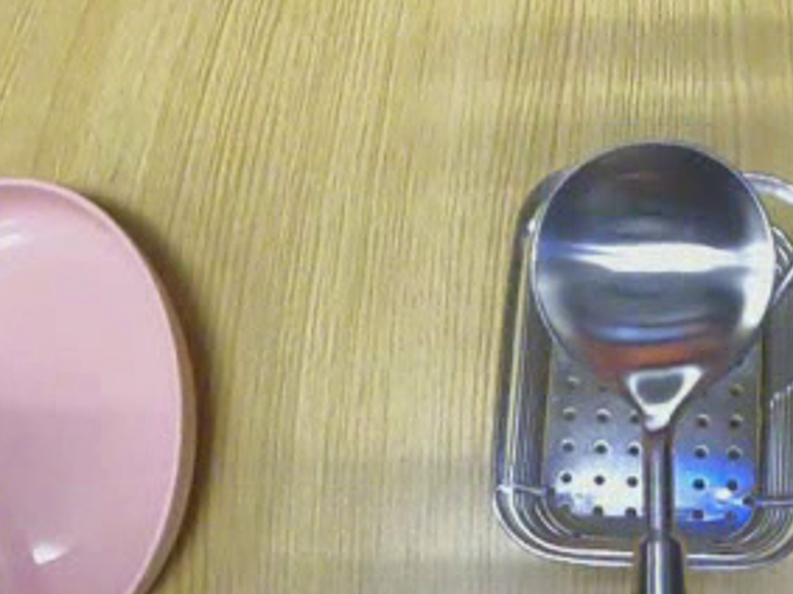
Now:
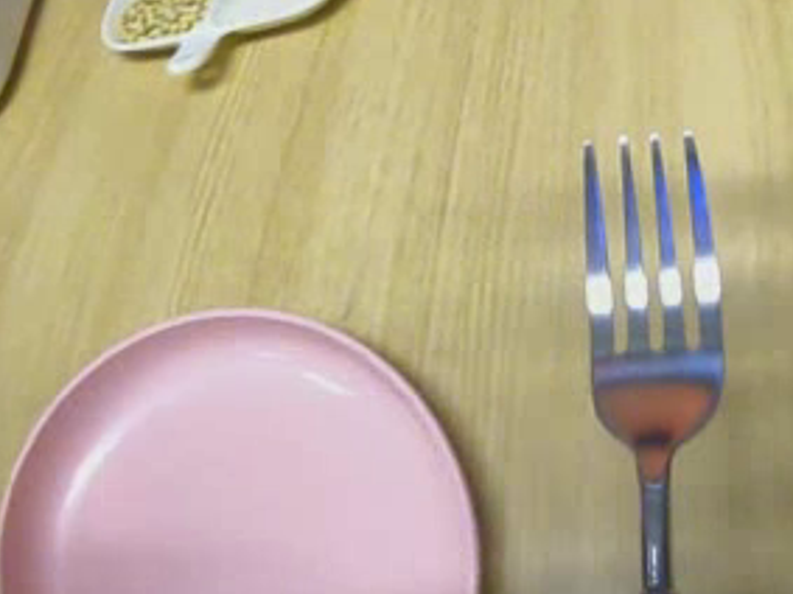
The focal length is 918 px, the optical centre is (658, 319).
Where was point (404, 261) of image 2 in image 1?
[169, 125]
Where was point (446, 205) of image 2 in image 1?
[208, 74]
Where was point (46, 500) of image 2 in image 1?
out of view
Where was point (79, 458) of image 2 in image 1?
out of view
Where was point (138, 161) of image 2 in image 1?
out of view
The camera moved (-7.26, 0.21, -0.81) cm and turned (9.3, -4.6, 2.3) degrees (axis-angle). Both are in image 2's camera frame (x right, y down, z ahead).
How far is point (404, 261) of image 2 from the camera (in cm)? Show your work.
In image 1: (169, 125)
Lens distortion: too large to triangulate
Depth ≈ 35.6 cm
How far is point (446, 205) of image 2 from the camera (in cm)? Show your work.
In image 1: (208, 74)
Lens distortion: too large to triangulate
Depth ≈ 36.7 cm
